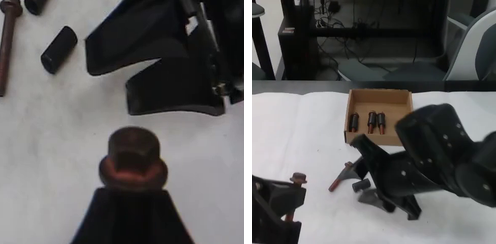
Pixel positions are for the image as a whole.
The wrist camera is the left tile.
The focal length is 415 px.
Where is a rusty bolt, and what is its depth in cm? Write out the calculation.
Pixel: (134, 158)
Edge pixels: (133, 127), (133, 189)
Size in the image = 189 - 127 = 62 px
Real size ≈ 1.6 cm
Distance = focal length * real size / size in the image = 415 * 1.6 / 62 = 10.7 cm
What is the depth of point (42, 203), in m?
0.278
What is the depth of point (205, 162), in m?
0.320
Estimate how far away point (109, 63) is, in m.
0.231
